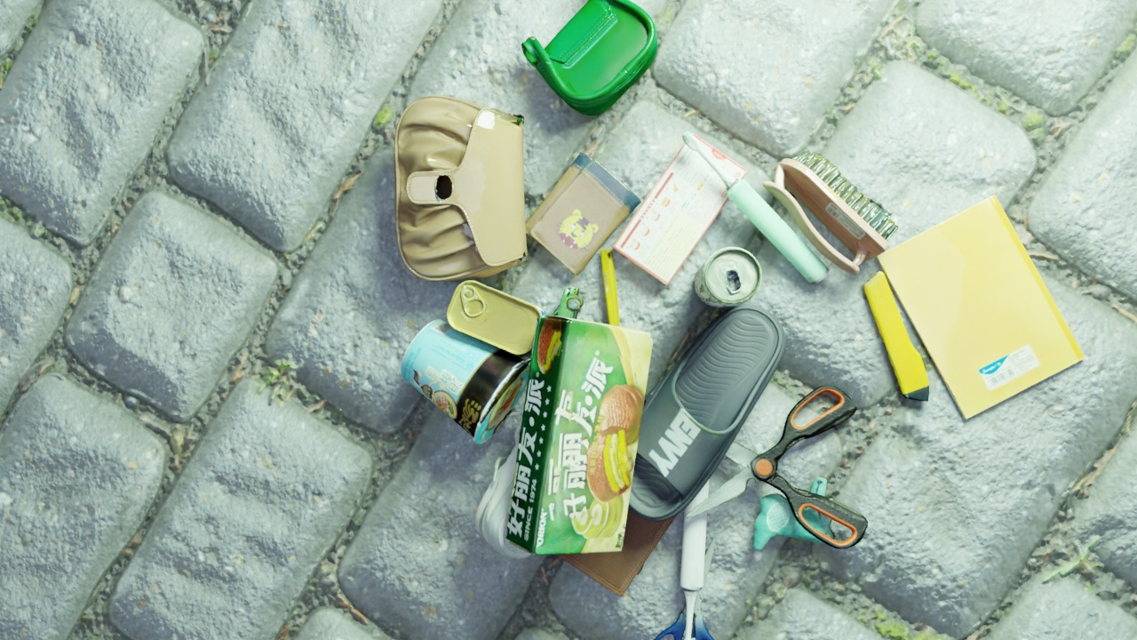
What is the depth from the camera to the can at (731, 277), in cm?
85.8
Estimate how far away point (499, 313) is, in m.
0.89
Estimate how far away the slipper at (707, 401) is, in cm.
87.7
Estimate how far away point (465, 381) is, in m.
0.86
